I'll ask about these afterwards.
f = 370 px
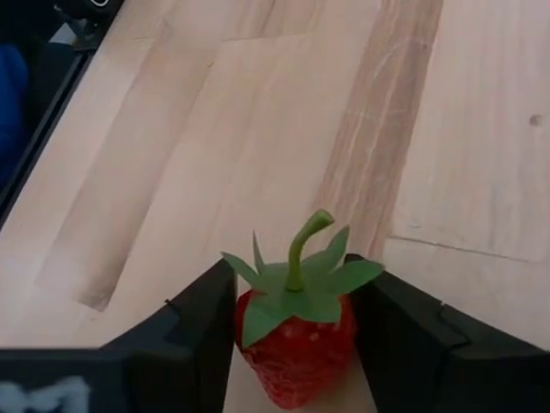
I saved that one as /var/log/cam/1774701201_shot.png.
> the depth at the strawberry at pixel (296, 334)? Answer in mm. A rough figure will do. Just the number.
81
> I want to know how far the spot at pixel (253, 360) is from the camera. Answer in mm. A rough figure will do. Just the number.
87
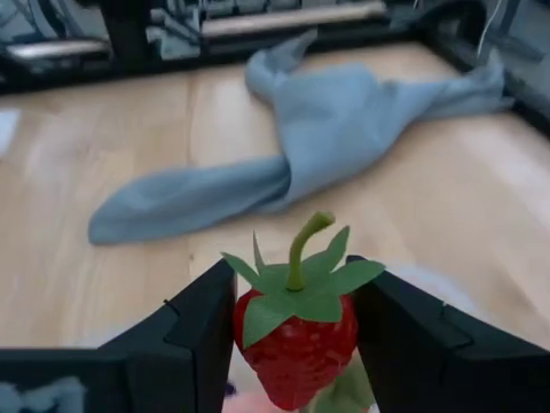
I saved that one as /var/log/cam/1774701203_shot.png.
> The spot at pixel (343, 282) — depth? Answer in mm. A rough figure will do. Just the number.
89
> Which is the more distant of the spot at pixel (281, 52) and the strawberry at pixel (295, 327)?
spot at pixel (281, 52)
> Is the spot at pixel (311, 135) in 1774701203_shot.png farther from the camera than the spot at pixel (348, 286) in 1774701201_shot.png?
yes
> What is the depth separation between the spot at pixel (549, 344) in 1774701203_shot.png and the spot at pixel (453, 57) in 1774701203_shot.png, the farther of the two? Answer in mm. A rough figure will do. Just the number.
234
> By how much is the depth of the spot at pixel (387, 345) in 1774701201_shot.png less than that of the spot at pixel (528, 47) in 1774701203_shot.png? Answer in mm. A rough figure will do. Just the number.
2351
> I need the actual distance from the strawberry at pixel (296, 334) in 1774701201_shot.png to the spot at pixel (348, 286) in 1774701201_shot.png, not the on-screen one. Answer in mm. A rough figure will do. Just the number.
17
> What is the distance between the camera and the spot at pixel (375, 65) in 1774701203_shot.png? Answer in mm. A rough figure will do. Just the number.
448
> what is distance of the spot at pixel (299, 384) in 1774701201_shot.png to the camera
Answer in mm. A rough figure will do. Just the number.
89
